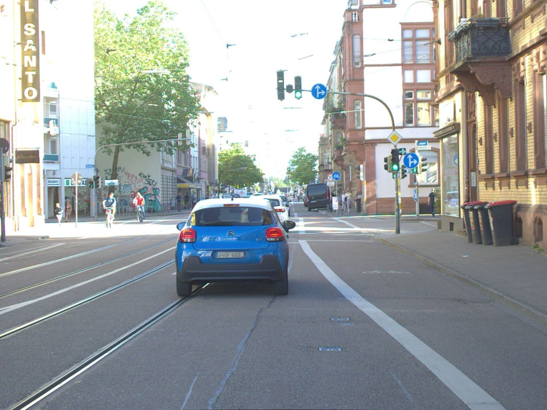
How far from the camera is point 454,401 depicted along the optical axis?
872 centimetres

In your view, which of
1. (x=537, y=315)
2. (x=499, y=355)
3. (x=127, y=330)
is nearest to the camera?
(x=499, y=355)

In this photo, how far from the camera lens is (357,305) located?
1652 cm

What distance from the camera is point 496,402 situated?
28.6ft

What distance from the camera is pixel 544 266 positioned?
21.6 m

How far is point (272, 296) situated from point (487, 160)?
19.4 metres

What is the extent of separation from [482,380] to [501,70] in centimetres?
2028

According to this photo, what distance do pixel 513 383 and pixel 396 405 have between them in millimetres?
1542

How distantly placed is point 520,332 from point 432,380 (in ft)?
12.2

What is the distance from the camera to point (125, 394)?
9348 mm

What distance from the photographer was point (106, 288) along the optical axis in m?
19.8

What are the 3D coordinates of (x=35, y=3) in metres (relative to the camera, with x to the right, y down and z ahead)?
(-10.70, -8.97, 52.48)

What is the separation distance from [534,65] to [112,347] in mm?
17786

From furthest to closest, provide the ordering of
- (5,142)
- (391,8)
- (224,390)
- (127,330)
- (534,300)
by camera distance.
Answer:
(391,8) → (5,142) → (534,300) → (127,330) → (224,390)

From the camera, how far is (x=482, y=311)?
1574 cm

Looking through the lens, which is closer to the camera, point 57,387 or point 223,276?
point 57,387

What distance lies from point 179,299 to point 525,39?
47.5 feet

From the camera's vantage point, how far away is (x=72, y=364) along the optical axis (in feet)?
35.9

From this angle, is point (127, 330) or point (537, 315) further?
point (537, 315)

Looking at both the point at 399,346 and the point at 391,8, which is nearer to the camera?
the point at 399,346

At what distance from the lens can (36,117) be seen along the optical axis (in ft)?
182

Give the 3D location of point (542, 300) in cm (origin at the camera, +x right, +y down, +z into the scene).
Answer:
(366, 129, 1594)

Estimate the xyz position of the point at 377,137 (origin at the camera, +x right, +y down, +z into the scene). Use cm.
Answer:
(676, -432, 7591)
